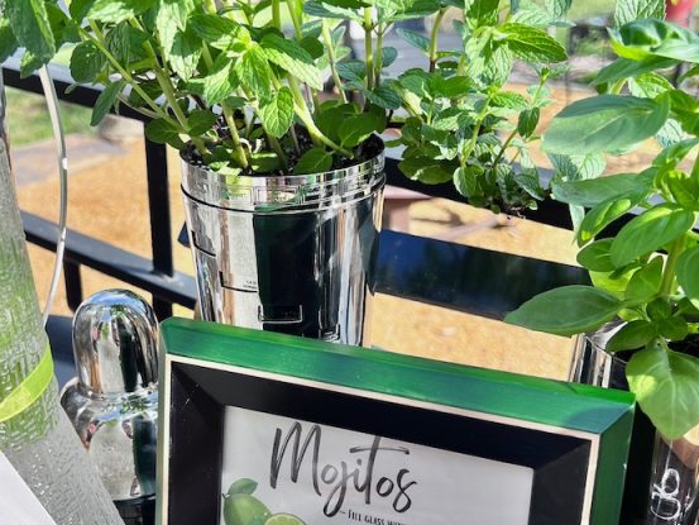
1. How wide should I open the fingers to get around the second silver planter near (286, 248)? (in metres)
Around 0.087 m.
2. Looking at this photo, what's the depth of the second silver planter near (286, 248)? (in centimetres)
Around 65.7 cm.
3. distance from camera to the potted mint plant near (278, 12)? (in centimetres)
Around 64.5 cm.
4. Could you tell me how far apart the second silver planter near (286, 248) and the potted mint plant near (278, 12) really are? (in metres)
Around 0.107 m.
